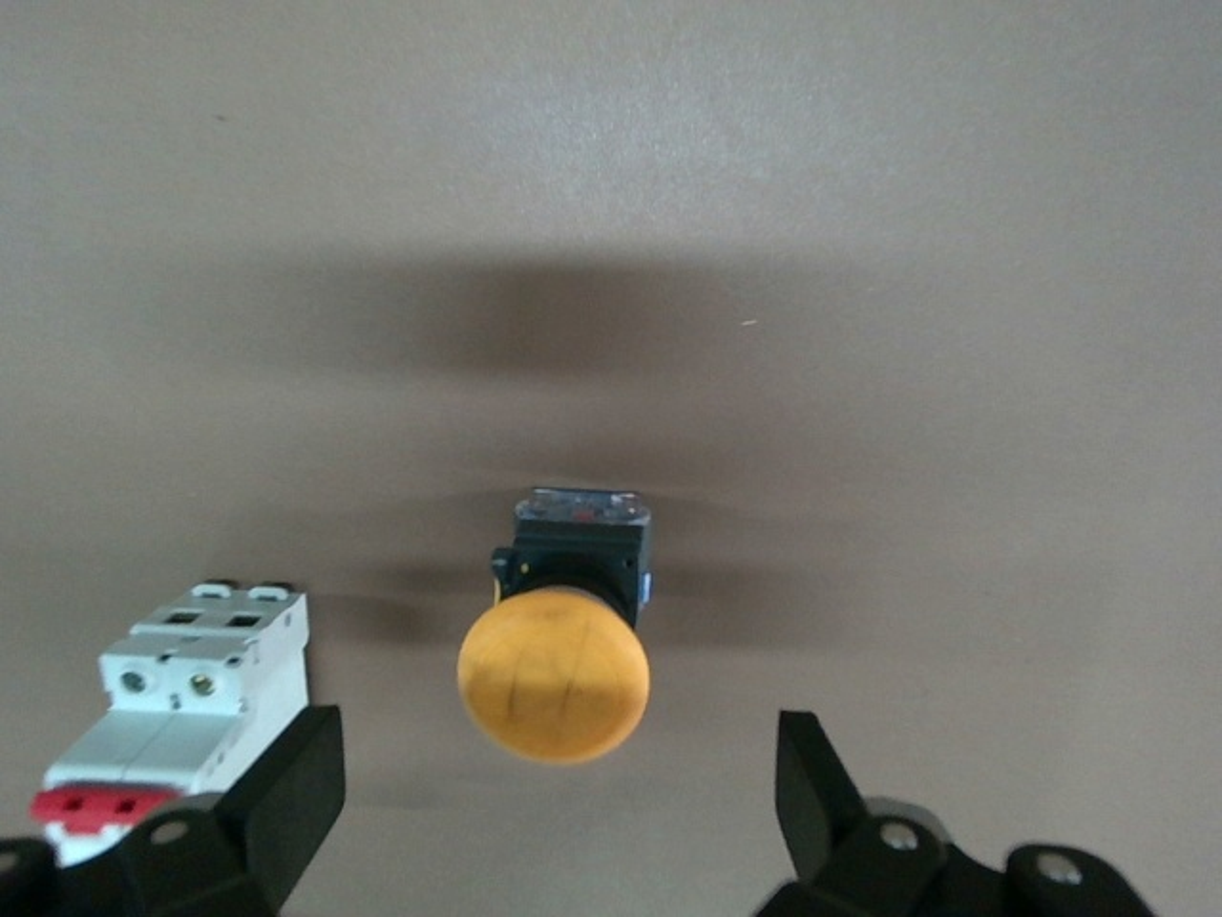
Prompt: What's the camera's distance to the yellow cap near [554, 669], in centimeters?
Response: 14.5

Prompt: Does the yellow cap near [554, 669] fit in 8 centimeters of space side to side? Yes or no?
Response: yes

